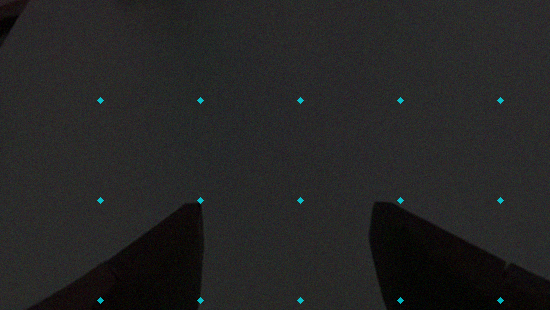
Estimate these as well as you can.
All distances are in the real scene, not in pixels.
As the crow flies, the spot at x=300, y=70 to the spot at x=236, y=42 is 56 mm.
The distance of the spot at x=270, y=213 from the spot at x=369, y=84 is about 103 mm.
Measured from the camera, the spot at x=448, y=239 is 87 mm away.
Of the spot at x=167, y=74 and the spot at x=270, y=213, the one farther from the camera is the spot at x=167, y=74.
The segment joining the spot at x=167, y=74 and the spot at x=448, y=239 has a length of 268 mm.
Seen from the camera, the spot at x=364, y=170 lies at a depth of 256 mm.
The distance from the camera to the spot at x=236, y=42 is 333 mm.
